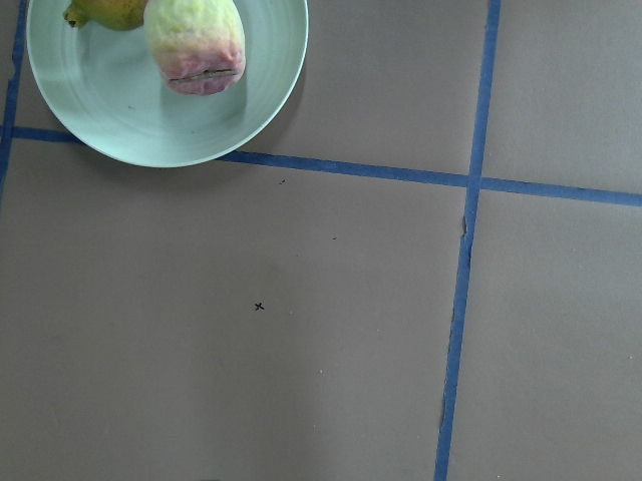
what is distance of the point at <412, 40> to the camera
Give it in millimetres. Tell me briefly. It's about 396 mm away.
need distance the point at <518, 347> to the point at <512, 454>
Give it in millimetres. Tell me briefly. Close to 89 mm.
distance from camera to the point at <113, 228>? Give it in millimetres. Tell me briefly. That's 398 mm.
